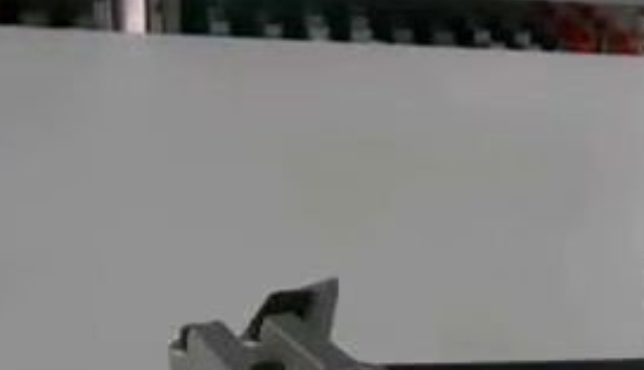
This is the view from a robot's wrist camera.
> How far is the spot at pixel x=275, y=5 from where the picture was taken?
134.3 centimeters
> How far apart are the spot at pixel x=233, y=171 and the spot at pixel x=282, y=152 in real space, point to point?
3.5 centimeters
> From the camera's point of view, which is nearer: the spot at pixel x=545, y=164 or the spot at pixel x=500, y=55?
the spot at pixel x=545, y=164
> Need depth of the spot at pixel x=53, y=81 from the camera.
52.1 centimeters
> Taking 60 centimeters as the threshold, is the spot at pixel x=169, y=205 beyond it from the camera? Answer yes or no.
no
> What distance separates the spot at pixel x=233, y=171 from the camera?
43.6 centimeters
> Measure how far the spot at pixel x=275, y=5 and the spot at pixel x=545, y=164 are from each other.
95.3 centimeters
